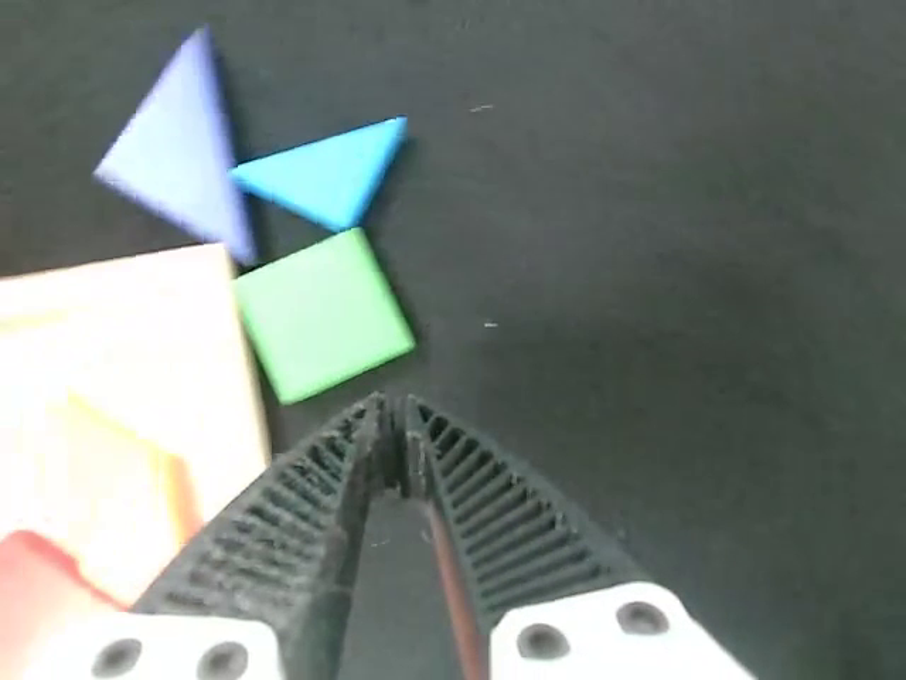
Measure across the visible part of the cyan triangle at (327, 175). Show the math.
True size ≈ 2.6 cm
Edges: (317, 140), (343, 230)
Size in the image = √((343 − 317)² + (230 − 140)²) = 94 px
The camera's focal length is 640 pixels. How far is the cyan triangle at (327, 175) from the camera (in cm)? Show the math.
Distance from the camera = focal length × true size / size in the image = 640 × 2.6 / 94 = 17.7 cm
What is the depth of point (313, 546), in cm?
8.9
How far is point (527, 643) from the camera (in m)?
0.07
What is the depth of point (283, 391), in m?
0.17
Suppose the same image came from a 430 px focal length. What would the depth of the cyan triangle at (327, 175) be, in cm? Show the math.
Distance from the camera = focal length × true size / size in the image = 430 × 2.6 / 94 = 11.9 cm
